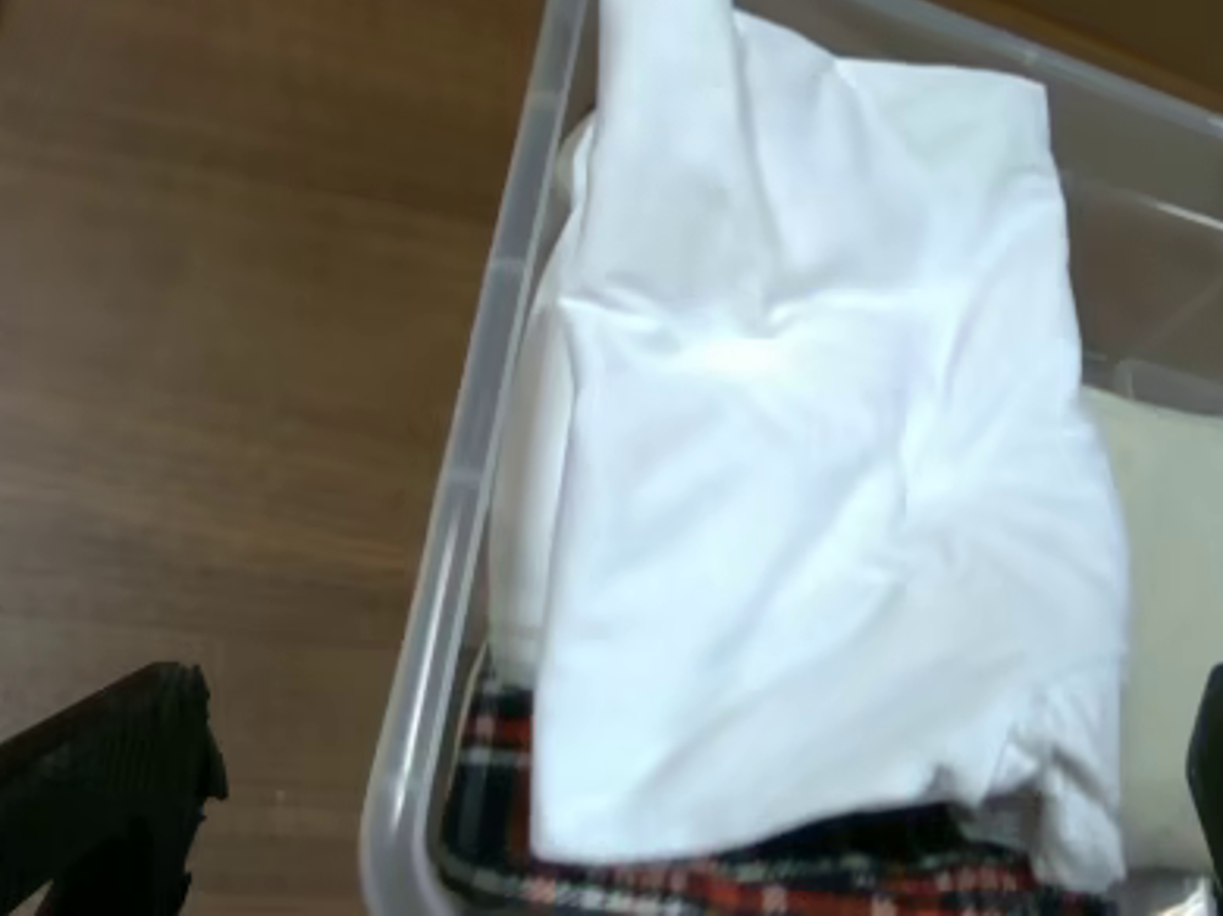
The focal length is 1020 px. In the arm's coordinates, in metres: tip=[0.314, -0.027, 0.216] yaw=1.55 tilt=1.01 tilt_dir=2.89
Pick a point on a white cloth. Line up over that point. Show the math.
White cloth: at (826, 622)
Spot straight below the gripper: (479, 824)
Gap right in the picture ≈ 0.066 m
Gap up in the picture ≈ 0.040 m
Picture right, in the arm's axes = (cos(yaw), sin(yaw)) = (cos(1.55), sin(1.55)) = (0.021, 1.000)
Picture up, in the arm's axes = (-sin(yaw), cos(yaw)) = (-1.000, 0.021)
Move = gap right × picture right + gap up × picture up = 0.066 × (0.021, 1.000) + 0.040 × (-1.000, 0.021) = (-0.039, 0.067) m
Goal = tip + move = (0.314, -0.027) + (-0.039, 0.067) = (0.275, 0.040) m
Length of the move = √((-0.039)² + 0.067²) = 0.078 m
Lined up to begin with (within 0.02 m)? 0.078 ≥ 0.02, so no
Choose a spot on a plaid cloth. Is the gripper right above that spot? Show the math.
Plaid cloth: at (889, 864)
Spot straight below the gripper: (479, 824)
Gap right in the picture ≈ 0.095 m
Gap up in the picture ≈ -0.005 m
Picture right, in the arm's axes = (cos(yaw), sin(yaw)) = (cos(1.55), sin(1.55)) = (0.021, 1.000)
Picture up, in the arm's axes = (-sin(yaw), cos(yaw)) = (-1.000, 0.021)
Move = gap right × picture right + gap up × picture up = 0.095 × (0.021, 1.000) + (-0.005) × (-1.000, 0.021) = (0.007, 0.095) m
Goal = tip + move = (0.314, -0.027) + (0.007, 0.095) = (0.321, 0.068) m
Length of the move = √(0.007² + 0.095²) = 0.095 m
Lined up (within 0.02 m)? 0.095 ≥ 0.02, so no
